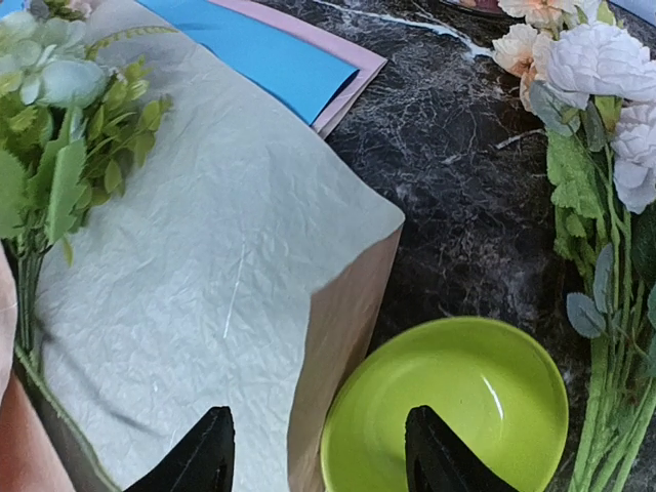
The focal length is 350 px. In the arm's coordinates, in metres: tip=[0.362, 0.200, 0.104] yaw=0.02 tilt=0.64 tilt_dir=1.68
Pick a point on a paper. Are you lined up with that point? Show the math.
Paper: pixel (176, 317)
Spot straight below the gripper: (327, 391)
Offset right in the image ~ -0.090 m
Offset up in the image ~ 0.030 m
Image right, in the arm's axes = (cos(yaw), sin(yaw)) = (cos(0.02), sin(0.02)) = (1.000, 0.020)
Image up, in the arm's axes = (-sin(yaw), cos(yaw)) = (-0.020, 1.000)
Move = offset right * image right + offset up * image up = -0.090 * (1.000, 0.020) + 0.030 * (-0.020, 1.000) = (-0.091, 0.028) m
Goal = tip + move = (0.362, 0.200) + (-0.091, 0.028) = (0.271, 0.228) m
Distance to move = sqrt((-0.091)**2 + 0.028**2) = 0.095 m
Lined up (within 0.02 m)? 0.095 >= 0.02, so no
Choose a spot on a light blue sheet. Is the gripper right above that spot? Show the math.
Light blue sheet: pixel (297, 72)
Spot straight below the gripper: (327, 391)
Offset right in the image ~ -0.019 m
Offset up in the image ~ 0.183 m
Image right, in the arm's axes = (cos(yaw), sin(yaw)) = (cos(0.02), sin(0.02)) = (1.000, 0.020)
Image up, in the arm's axes = (-sin(yaw), cos(yaw)) = (-0.020, 1.000)
Move = offset right * image right + offset up * image up = -0.019 * (1.000, 0.020) + 0.183 * (-0.020, 1.000) = (-0.023, 0.183) m
Goal = tip + move = (0.362, 0.200) + (-0.023, 0.183) = (0.339, 0.383) m
Distance to move = sqrt((-0.023)**2 + 0.183**2) = 0.184 m
Lined up (within 0.02 m)? 0.184 >= 0.02, so no
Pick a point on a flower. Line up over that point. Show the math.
Flower: pixel (598, 58)
Spot straight below the gripper: (327, 391)
Offset right in the image ~ 0.133 m
Offset up in the image ~ 0.142 m
Image right, in the arm's axes = (cos(yaw), sin(yaw)) = (cos(0.02), sin(0.02)) = (1.000, 0.020)
Image up, in the arm's axes = (-sin(yaw), cos(yaw)) = (-0.020, 1.000)
Move = offset right * image right + offset up * image up = 0.133 * (1.000, 0.020) + 0.142 * (-0.020, 1.000) = (0.130, 0.145) m
Goal = tip + move = (0.362, 0.200) + (0.130, 0.145) = (0.492, 0.345) m
Distance to move = sqrt(0.130**2 + 0.145**2) = 0.195 m
Lined up already (within 0.02 m)? 0.195 >= 0.02, so no
